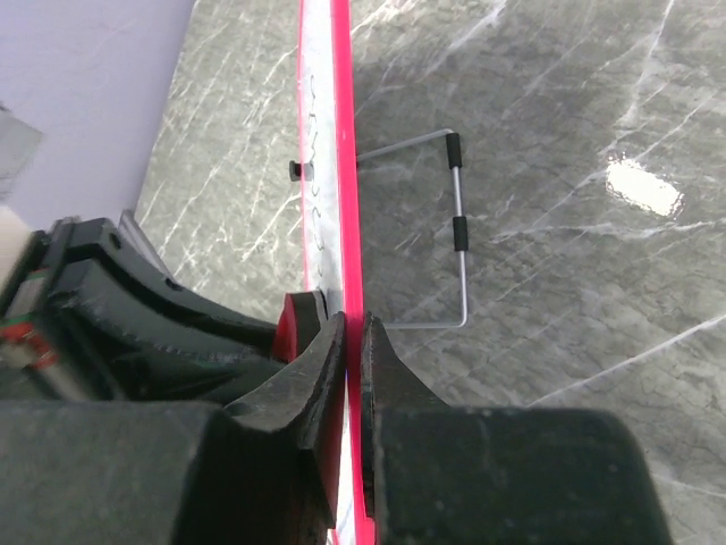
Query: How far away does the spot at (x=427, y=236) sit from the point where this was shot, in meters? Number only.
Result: 0.360
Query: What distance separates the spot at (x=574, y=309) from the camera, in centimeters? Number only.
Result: 28.6
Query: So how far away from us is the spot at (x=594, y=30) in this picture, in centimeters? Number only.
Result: 28.0
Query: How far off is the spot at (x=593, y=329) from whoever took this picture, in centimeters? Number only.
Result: 27.9
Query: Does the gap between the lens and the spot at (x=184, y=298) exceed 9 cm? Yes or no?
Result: Yes.
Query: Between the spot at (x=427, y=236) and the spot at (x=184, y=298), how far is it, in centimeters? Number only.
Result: 20.8
